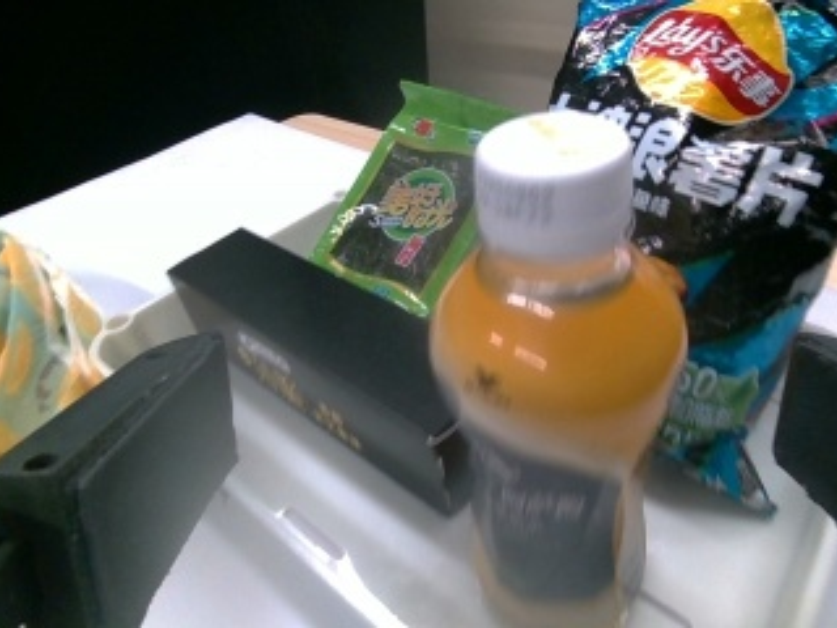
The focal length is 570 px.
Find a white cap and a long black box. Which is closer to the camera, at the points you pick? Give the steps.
White cap: at (555, 171), depth ≈ 10.5 cm
Long black box: at (328, 344), depth ≈ 24.2 cm
Comparison: 10.5 < 24.2
Closer: white cap
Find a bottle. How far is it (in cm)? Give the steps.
Pixel: (558, 333)
Edge pixels: (432, 368), (678, 368)
Apparent span = 678 - 432 = 246 px
Real span ≈ 5.6 cm
Depth = focal length · real span / apparent span = 570 · 5.6 / 246 = 13.0 cm
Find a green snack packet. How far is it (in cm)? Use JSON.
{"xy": [396, 242], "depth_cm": 34.0}
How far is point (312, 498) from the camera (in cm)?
24.7
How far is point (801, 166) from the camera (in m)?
0.179
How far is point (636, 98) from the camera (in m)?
0.206
